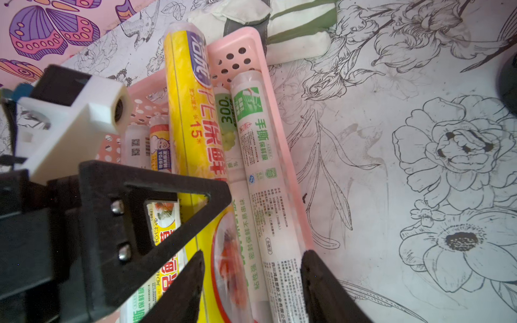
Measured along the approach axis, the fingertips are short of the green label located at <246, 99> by 0.148 m.
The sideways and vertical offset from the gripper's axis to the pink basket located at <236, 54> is 0.022 m to the left and 0.094 m up.
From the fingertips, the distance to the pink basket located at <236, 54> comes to 0.191 m.
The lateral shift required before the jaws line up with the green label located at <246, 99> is 0.010 m to the left.
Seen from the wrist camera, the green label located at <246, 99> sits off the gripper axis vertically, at 0.052 m up.
